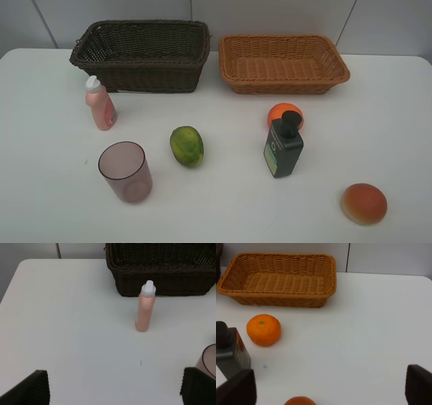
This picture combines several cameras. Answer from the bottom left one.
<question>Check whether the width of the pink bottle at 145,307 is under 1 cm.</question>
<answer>no</answer>
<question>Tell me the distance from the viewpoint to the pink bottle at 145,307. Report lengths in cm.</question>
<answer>about 40.8 cm</answer>
